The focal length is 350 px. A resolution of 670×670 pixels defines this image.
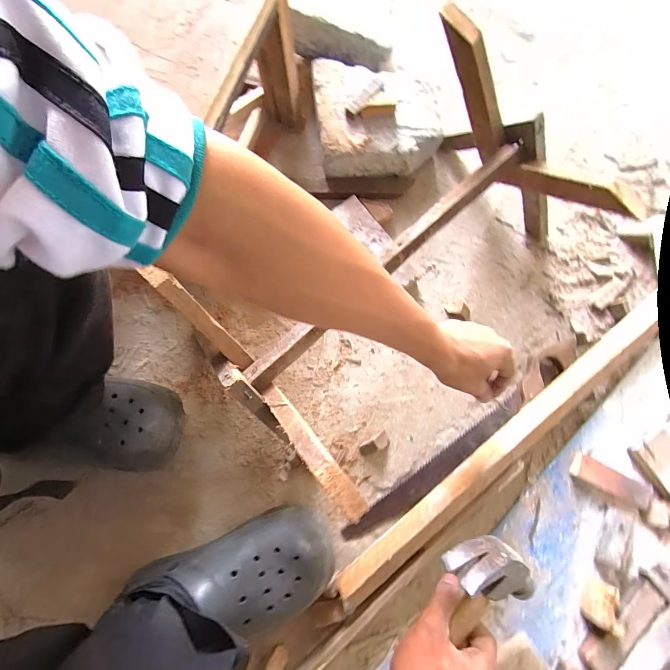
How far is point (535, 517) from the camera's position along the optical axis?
0.473 metres

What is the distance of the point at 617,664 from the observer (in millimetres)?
413

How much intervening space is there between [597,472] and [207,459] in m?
0.546

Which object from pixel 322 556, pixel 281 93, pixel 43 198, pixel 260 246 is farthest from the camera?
pixel 281 93

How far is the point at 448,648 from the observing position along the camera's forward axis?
12.12 inches

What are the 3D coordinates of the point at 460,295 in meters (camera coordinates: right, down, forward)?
(0.203, -0.064, 0.558)

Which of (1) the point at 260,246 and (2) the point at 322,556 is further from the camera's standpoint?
(2) the point at 322,556

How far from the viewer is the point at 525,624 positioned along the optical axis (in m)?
0.442

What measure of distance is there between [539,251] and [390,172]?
0.926 ft

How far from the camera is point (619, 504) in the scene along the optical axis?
0.474 m

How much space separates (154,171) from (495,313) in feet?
1.726

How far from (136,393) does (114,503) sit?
0.539 feet

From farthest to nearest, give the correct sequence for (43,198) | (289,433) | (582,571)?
(582,571) > (289,433) > (43,198)

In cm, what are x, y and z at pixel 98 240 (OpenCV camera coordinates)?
(-8.5, -3.4, 12.8)

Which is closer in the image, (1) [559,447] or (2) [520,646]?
(2) [520,646]

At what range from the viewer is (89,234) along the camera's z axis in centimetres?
12.4

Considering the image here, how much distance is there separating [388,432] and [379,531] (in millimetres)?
130

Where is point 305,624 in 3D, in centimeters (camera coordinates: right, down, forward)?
(-3.8, 37.5, 45.6)

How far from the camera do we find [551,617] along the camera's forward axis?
17.48 inches

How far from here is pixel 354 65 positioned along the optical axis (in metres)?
0.581

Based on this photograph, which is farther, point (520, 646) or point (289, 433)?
point (520, 646)

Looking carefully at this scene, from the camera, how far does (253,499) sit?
48.9 centimetres

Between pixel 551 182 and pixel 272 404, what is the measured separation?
466mm
